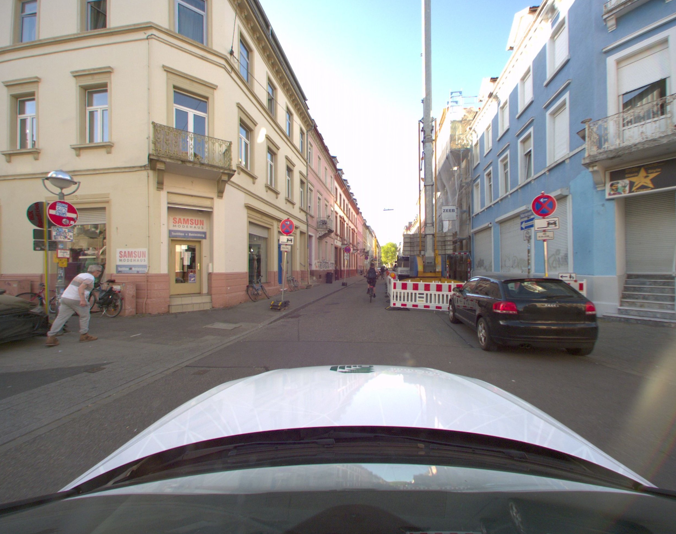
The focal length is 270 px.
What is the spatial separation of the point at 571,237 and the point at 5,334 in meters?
14.4

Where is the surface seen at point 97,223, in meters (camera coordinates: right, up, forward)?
(-8.28, 1.50, 9.49)

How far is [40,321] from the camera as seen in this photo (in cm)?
562

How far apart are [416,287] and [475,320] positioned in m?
4.05

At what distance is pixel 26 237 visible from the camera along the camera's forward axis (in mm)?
9662

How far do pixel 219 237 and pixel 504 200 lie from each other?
13722mm

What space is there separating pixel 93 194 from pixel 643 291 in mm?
17028

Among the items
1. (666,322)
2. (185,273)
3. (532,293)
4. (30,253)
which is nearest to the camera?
(532,293)

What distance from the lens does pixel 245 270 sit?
1127cm

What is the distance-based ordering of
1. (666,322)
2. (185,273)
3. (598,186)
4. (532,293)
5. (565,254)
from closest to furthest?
(532,293) < (666,322) < (598,186) < (565,254) < (185,273)

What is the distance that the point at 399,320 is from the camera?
25.3 ft

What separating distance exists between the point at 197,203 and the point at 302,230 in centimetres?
935

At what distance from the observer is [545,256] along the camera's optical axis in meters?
9.91

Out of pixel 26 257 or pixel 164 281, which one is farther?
pixel 26 257

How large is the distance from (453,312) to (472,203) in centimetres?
1436

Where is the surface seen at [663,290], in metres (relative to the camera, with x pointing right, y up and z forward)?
(8.73, -0.63, 6.78)

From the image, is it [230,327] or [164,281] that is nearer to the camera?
[230,327]

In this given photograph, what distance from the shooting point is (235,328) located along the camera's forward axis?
23.7ft

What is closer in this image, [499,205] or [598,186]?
[598,186]

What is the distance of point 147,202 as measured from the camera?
8.65 m

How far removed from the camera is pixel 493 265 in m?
15.0

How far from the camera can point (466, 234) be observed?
20.5 meters

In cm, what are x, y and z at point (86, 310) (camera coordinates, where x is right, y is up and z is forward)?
(-535, -91, 587)
